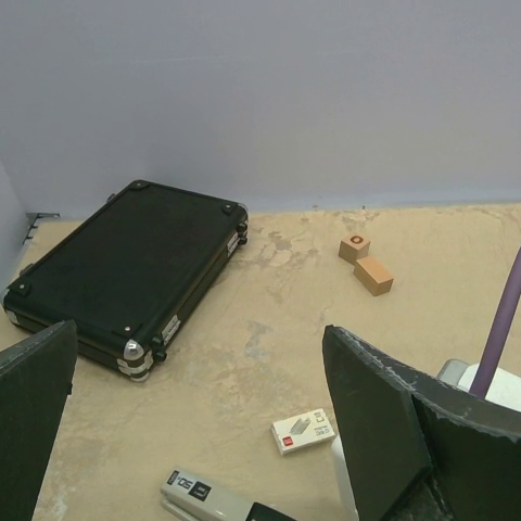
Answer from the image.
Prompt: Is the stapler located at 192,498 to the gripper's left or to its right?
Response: left

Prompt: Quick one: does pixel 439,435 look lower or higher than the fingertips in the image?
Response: lower

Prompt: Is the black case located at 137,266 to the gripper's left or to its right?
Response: left

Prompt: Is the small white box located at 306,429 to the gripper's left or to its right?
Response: right

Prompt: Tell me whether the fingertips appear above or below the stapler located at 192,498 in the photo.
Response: above

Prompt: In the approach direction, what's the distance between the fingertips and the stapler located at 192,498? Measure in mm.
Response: 6

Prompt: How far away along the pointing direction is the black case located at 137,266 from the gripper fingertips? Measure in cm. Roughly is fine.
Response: 27

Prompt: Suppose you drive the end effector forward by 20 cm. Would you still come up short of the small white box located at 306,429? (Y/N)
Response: N

